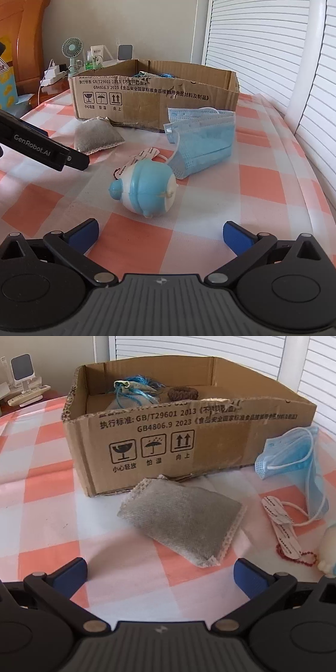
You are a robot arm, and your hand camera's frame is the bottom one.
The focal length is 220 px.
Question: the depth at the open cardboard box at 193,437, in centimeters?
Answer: Estimated at 18 cm.

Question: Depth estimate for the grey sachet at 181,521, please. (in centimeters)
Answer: 16 cm from the camera.

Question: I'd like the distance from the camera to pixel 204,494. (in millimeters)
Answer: Approximately 176 mm.

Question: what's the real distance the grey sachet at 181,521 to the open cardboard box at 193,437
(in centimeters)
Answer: Around 7 cm.

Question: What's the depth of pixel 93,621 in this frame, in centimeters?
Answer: 6 cm from the camera.

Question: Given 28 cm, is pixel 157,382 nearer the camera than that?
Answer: No.

